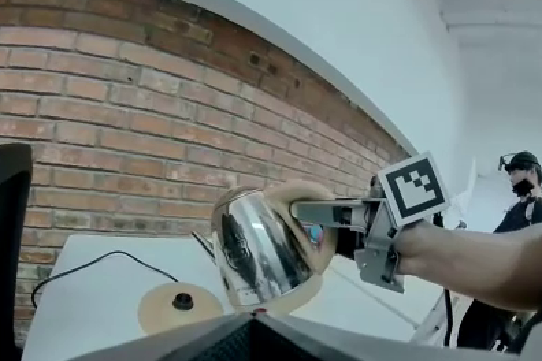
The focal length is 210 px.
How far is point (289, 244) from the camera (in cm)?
28.7
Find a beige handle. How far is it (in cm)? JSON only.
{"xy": [282, 196], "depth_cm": 29.9}
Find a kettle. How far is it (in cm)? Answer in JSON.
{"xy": [270, 264], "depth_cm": 27.2}
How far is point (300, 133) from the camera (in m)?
0.787
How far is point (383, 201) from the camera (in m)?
0.209
